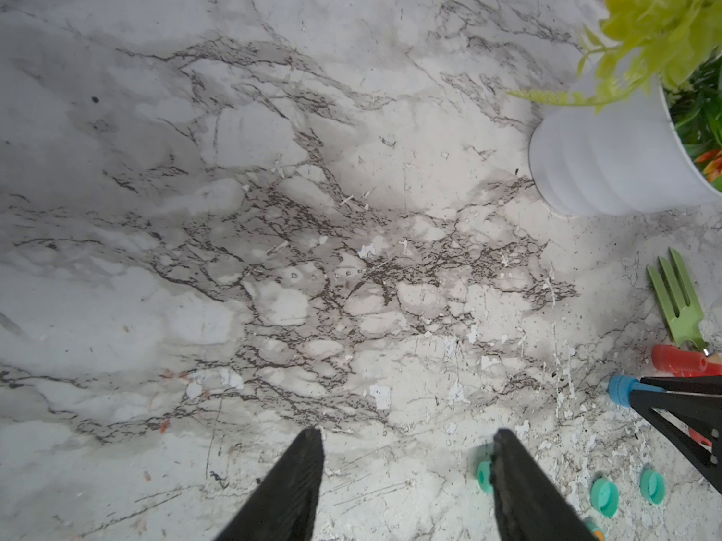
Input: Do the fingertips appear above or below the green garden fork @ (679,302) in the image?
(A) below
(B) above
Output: A
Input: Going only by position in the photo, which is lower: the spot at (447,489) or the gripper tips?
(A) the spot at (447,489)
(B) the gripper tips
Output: A
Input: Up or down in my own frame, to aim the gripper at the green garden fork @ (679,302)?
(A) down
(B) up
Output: A
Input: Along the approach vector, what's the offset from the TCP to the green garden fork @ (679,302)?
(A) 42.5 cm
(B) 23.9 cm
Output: B
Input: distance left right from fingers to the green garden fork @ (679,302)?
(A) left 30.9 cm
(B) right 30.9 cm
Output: B
